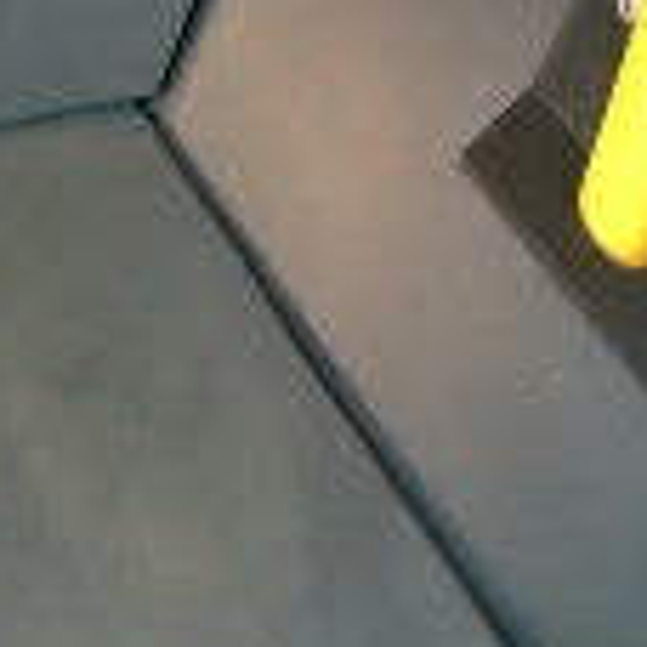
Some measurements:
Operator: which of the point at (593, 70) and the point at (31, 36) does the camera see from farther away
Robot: Probably the point at (31, 36).
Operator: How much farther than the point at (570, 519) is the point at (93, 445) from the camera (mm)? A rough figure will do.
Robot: 66 millimeters, approximately.
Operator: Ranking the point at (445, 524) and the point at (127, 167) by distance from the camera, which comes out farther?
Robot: That's the point at (127, 167).
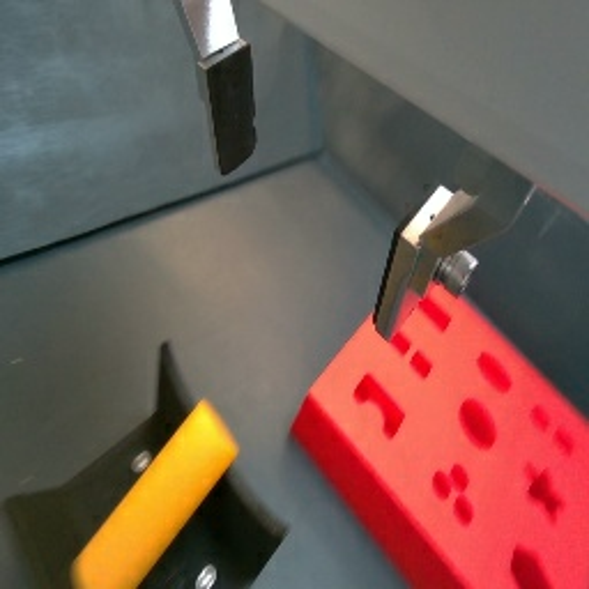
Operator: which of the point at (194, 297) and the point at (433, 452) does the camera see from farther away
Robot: Probably the point at (194, 297).
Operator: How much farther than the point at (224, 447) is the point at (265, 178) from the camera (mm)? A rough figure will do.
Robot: 309 millimeters, approximately.
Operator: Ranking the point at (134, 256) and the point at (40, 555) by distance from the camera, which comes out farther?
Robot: That's the point at (134, 256).
